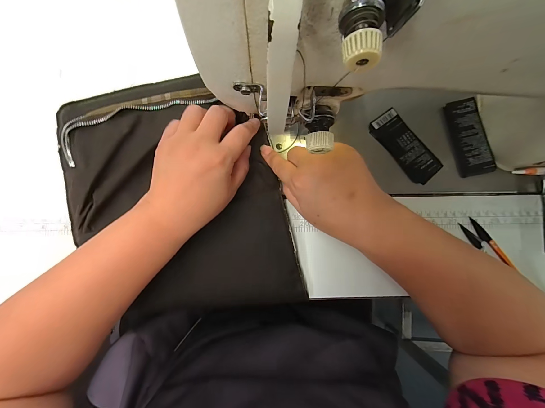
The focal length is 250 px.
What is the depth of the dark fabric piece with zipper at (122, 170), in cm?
29.8
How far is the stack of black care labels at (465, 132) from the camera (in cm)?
30.1
